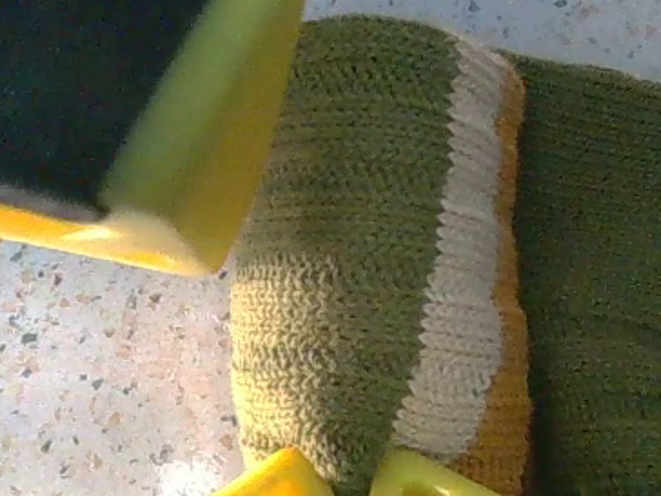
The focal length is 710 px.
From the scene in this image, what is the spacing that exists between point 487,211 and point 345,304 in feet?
0.079

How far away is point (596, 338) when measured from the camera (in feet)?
0.343

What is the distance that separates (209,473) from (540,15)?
0.351 feet

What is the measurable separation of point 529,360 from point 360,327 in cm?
3.3

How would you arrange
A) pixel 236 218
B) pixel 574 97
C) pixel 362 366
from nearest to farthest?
pixel 236 218
pixel 362 366
pixel 574 97

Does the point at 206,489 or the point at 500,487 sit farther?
the point at 206,489

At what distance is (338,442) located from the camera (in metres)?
0.085

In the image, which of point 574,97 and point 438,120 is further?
point 574,97

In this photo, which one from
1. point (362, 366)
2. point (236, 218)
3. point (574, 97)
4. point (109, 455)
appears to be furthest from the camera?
point (109, 455)

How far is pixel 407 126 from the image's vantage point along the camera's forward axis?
90mm

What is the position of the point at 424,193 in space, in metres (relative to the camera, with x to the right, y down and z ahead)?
(0.012, -0.007, 0.090)

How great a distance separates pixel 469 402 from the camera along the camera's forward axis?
0.297 ft

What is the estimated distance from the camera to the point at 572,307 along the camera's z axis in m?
0.107

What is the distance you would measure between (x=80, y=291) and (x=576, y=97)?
10.5 centimetres

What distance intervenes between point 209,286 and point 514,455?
0.226 feet

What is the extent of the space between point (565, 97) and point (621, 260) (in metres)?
0.028

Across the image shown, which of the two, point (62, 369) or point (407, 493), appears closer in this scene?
point (407, 493)

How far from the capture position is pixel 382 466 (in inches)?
3.41

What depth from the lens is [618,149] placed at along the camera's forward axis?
0.113 metres

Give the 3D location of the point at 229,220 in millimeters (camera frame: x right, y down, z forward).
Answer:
(-9, -2, 62)

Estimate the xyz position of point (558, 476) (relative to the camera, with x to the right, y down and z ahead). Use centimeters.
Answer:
(3.3, 3.3, 10.1)

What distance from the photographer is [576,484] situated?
0.324 ft

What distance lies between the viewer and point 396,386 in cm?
8.6
